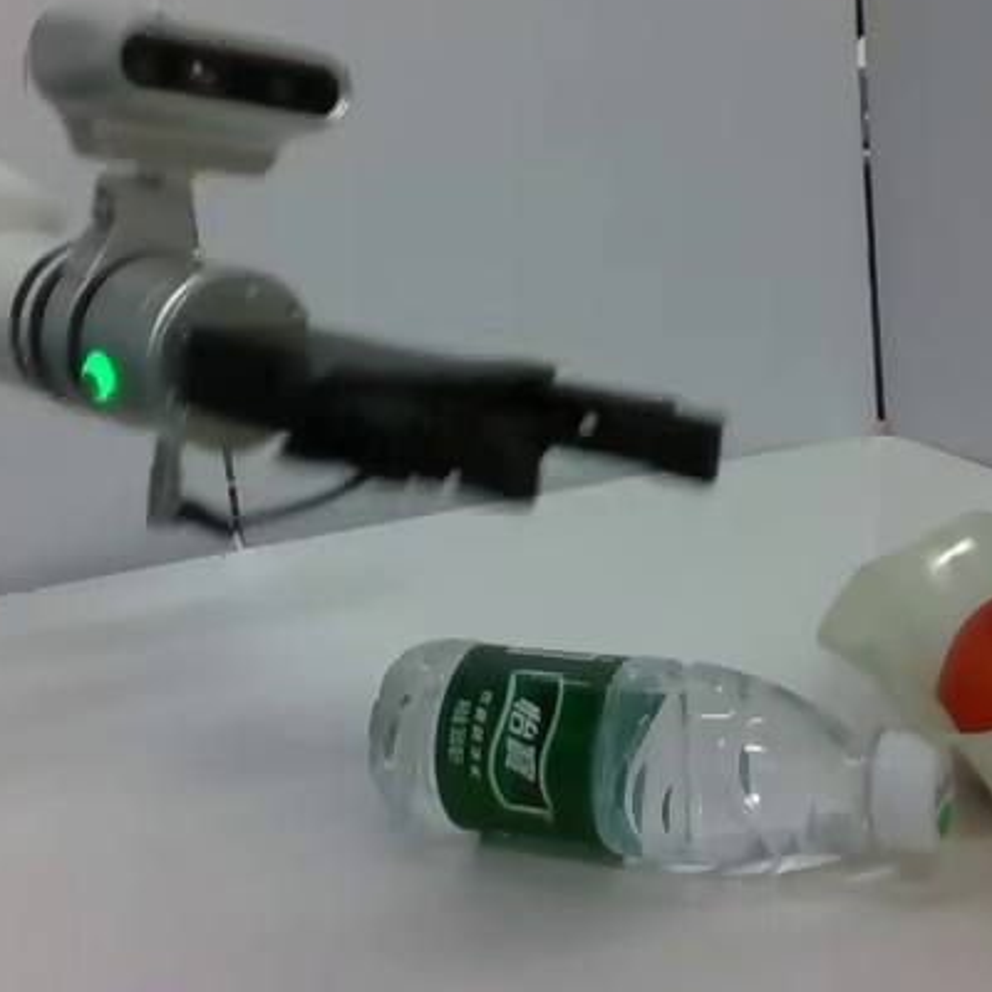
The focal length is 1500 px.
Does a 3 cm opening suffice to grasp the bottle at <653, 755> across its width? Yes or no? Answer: no
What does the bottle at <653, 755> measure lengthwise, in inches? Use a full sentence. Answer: Tip to tip, the bottle at <653, 755> measures about 7.2 in.
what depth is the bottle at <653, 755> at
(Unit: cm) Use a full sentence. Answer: In camera coordinates, the bottle at <653, 755> has a depth of 44.4 cm.
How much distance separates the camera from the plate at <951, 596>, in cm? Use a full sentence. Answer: The estimated depth of the plate at <951, 596> from the camera is 55.0 cm.
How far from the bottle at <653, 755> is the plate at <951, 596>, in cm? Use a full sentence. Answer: The bottle at <653, 755> lies at a distance from the plate at <951, 596> of about 16.2 cm.
